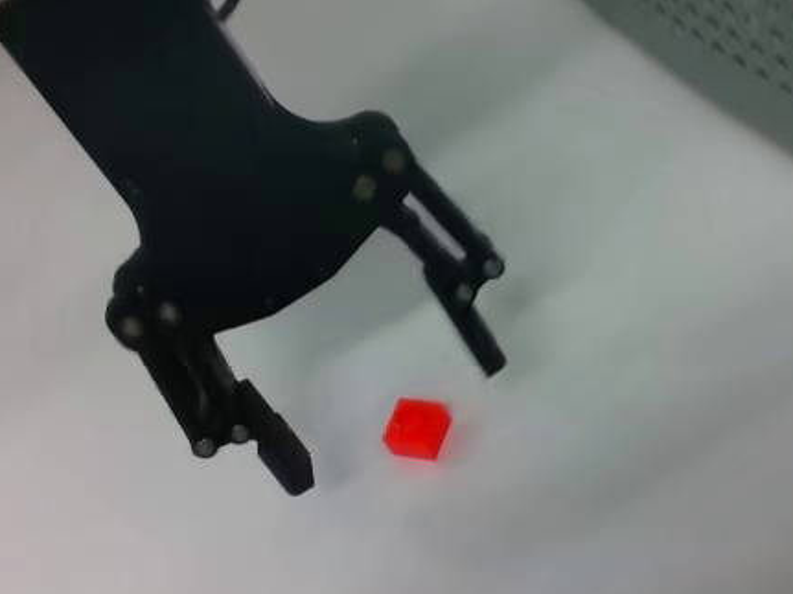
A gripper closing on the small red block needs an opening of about 1.8 cm.
